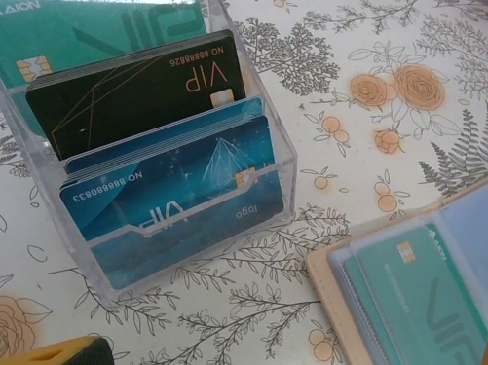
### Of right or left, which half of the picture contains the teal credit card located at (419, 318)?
Right

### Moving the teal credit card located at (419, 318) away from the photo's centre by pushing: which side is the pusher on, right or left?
Left

